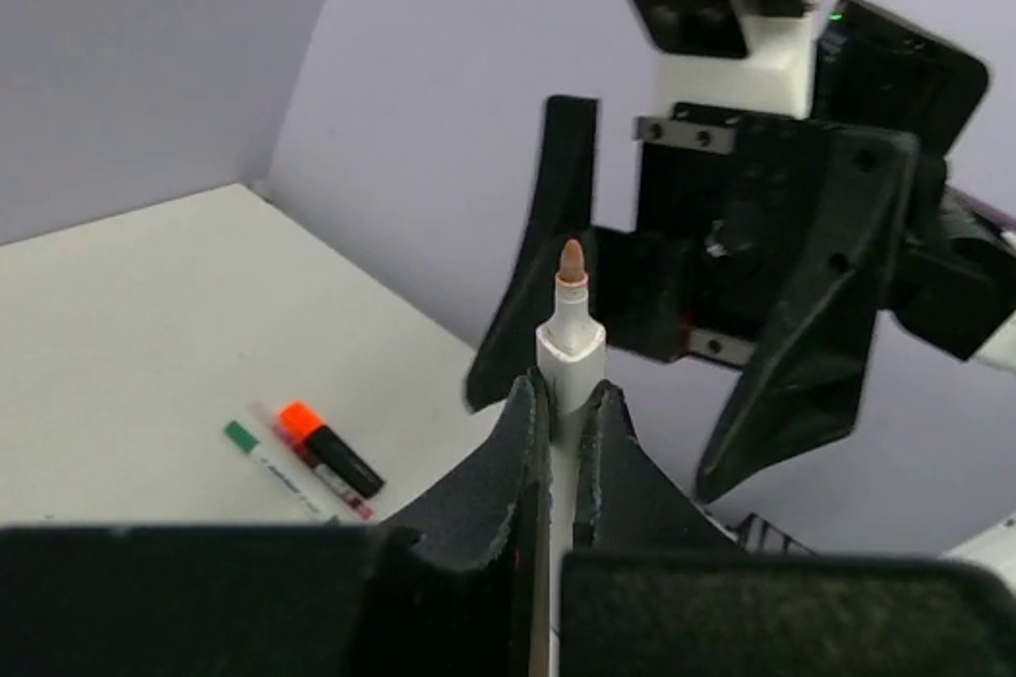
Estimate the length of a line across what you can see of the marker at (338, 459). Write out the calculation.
Actual size ≈ 10.6 cm
Edges: (285, 409), (375, 494)
Apparent size = √((375 − 285)² + (494 − 409)²) = 124 px
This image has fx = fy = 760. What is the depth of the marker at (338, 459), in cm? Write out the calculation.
Distance = focal length × actual size / apparent size = 760 × 10.6 / 124 = 65.0 cm
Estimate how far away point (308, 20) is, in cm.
81.0
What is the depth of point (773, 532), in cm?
86.0
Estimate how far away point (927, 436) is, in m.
0.776
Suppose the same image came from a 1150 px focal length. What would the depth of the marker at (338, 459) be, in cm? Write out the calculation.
Distance = focal length × actual size / apparent size = 1150 × 10.6 / 124 = 98.3 cm
